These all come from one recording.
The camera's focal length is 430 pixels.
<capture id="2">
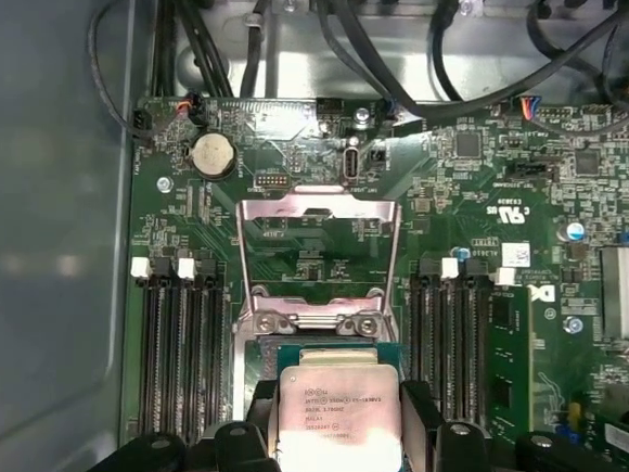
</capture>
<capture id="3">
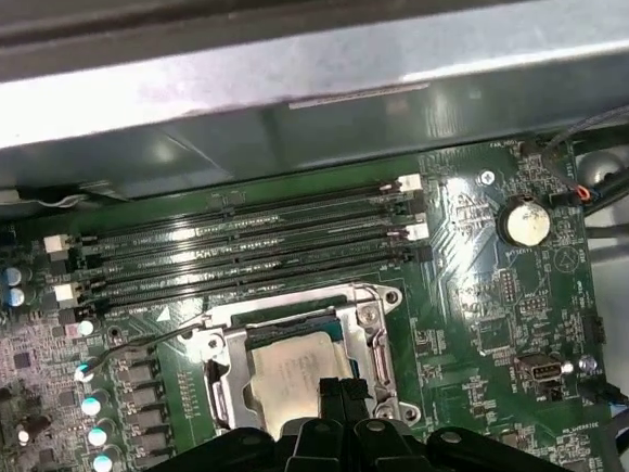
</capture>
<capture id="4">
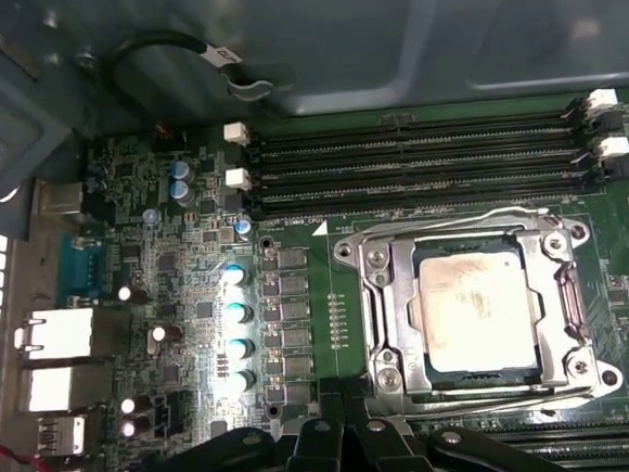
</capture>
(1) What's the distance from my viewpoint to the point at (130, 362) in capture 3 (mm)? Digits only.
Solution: 192
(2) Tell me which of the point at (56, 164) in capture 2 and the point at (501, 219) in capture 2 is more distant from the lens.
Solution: point at (501, 219) in capture 2
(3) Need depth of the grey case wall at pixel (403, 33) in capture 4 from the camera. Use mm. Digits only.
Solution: 150
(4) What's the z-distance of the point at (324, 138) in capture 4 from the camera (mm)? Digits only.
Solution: 187
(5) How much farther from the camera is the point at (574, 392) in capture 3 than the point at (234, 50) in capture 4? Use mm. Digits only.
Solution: 50
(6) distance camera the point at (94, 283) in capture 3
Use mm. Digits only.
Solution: 183
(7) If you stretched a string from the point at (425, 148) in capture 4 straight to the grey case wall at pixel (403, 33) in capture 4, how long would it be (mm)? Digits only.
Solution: 50
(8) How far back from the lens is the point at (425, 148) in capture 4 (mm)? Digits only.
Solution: 182
